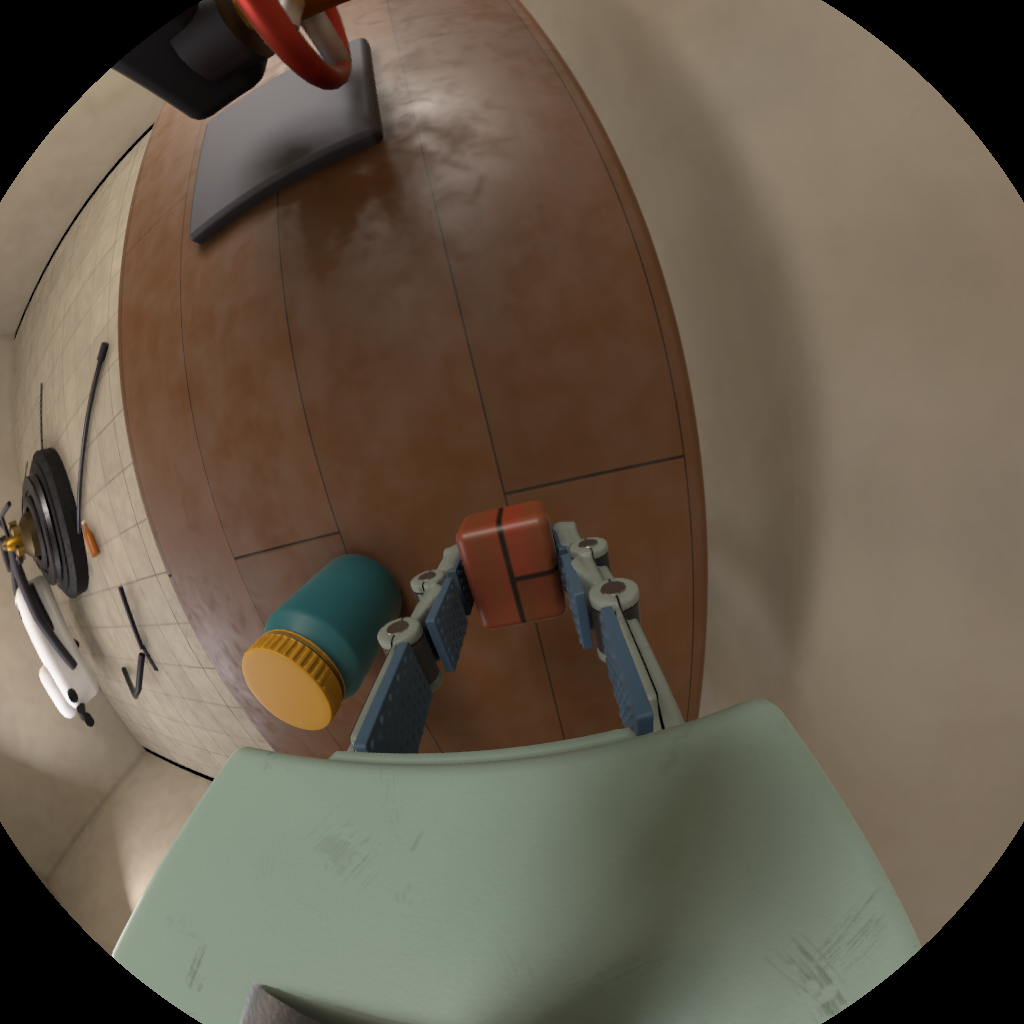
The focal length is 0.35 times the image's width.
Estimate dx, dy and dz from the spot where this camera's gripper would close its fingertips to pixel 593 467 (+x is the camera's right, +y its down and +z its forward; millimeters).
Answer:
(58, -61, 87)

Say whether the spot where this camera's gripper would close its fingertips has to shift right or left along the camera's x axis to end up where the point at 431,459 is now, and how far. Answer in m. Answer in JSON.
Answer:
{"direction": "left", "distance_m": 0.059}

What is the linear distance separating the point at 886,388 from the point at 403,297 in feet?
1.378

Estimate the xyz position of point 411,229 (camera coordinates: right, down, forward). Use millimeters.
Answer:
(-76, -214, 207)

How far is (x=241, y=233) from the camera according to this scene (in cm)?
19.8

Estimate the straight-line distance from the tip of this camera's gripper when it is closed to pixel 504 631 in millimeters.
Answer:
146

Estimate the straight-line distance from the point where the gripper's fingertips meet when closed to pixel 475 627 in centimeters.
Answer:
14.7

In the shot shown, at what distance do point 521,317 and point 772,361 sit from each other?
352 millimetres

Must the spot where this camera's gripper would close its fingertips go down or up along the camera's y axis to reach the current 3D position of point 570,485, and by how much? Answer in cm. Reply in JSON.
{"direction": "up", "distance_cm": 4.8}

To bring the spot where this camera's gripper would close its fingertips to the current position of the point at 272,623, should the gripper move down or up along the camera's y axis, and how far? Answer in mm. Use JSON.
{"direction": "down", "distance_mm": 41}

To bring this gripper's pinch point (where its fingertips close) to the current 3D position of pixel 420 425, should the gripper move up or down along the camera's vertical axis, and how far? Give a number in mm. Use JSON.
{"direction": "up", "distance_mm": 91}

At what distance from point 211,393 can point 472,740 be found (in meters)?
0.440

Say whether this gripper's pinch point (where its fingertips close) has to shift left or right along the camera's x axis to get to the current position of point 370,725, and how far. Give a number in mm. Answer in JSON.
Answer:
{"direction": "left", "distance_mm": 34}

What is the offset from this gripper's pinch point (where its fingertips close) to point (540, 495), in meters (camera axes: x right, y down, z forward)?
(0.020, -0.040, 0.094)

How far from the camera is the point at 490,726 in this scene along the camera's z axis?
32.8 cm

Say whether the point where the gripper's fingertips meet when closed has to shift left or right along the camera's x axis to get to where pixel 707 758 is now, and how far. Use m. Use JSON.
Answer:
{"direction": "right", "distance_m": 0.023}

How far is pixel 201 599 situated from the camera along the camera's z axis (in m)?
0.302

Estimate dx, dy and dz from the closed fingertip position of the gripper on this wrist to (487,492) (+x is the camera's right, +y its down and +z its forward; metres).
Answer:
(-0.018, -0.043, 0.094)

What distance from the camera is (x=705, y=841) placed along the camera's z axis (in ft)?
0.070

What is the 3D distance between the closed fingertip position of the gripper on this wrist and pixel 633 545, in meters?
0.140
